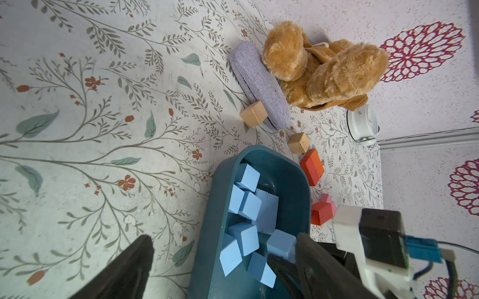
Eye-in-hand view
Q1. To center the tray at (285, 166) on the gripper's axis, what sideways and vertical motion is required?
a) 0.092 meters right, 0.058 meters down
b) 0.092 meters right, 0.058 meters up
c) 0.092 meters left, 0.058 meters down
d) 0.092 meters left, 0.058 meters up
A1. a

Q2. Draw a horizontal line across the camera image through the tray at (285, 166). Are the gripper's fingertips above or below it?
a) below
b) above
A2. a

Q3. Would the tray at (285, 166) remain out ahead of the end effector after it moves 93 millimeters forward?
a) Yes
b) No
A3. a

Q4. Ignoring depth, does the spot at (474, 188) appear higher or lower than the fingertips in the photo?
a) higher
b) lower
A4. a

